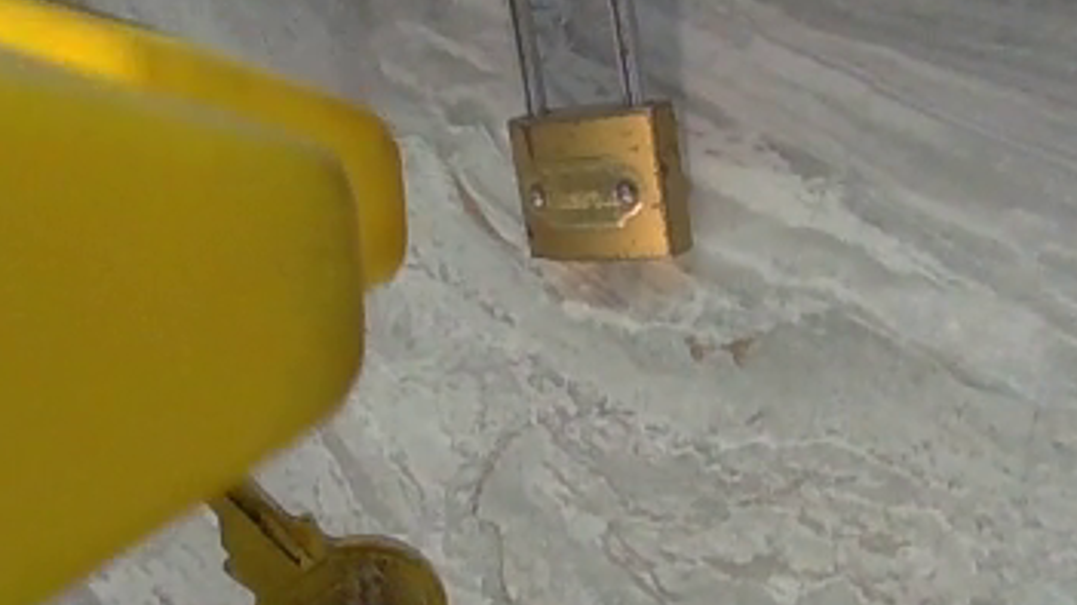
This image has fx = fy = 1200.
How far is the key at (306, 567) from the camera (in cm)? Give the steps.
Actual size ≈ 1.3 cm
Edge pixels: (241, 580), (413, 548)
Size in the image = √((413 − 241)² + (580 − 548)²) = 175 px
Depth = focal length × actual size / size in the image = 1200 × 1.3 / 175 = 8.9 cm
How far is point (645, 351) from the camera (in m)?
0.208
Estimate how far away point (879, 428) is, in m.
0.179
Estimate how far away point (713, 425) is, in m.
0.197
